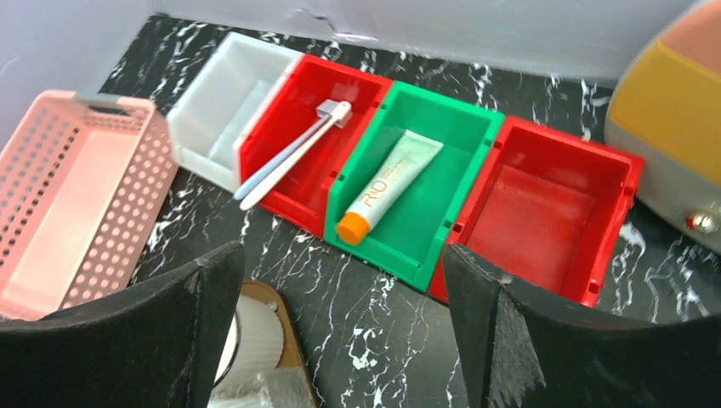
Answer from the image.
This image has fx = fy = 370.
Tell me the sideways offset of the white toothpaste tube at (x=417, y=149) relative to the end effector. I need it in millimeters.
76 right
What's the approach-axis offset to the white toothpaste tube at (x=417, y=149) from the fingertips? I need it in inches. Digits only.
9.6
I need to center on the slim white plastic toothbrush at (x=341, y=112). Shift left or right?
left
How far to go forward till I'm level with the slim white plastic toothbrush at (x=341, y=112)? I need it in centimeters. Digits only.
30.2
